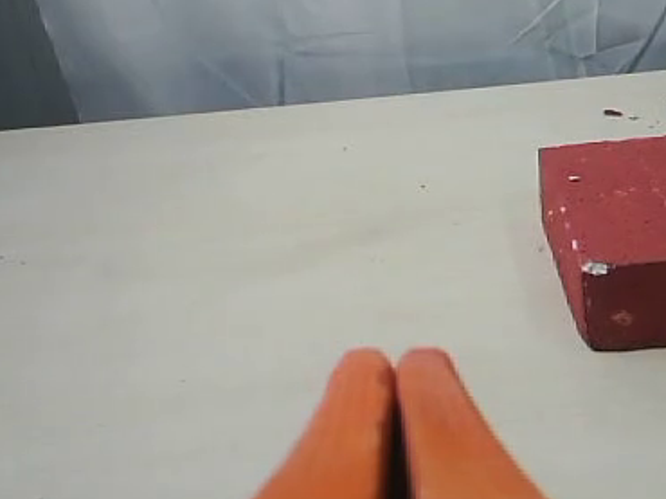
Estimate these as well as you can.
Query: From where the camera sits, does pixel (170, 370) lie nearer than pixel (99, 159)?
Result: yes
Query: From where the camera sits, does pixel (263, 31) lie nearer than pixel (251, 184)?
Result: no
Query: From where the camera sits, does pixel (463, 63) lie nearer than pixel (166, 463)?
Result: no
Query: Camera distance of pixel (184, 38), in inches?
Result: about 28.9 inches
